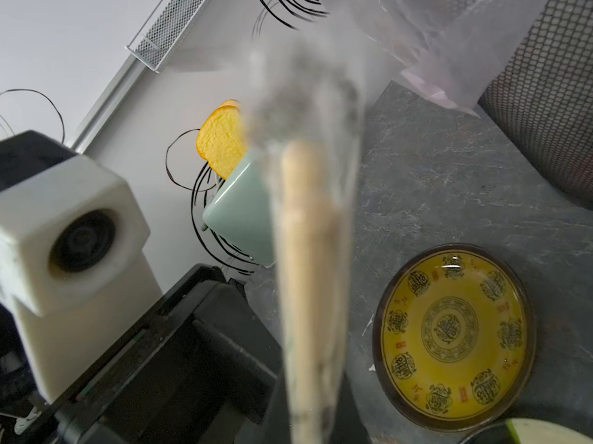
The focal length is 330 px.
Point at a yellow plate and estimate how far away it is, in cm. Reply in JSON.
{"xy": [455, 325], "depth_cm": 29.2}
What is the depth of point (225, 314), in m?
0.135
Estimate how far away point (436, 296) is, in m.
0.322
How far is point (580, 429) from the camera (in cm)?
20.3
